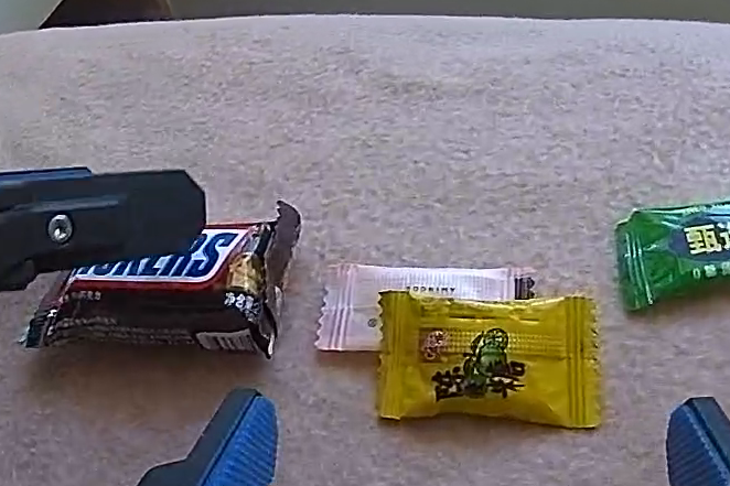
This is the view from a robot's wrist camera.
> In the photo, is the green candy at column 691, row 246 further right or further left than the yellow candy at column 452, row 356? Answer in JSON.
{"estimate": "right"}
> Is the yellow candy at column 452, row 356 too wide for the jaws at an opening of 4 cm? Answer in JSON.
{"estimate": false}
> With the yellow candy at column 452, row 356 as the fixed target, is the green candy at column 691, row 246 moved down or up in the image? Answer in JSON.
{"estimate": "down"}
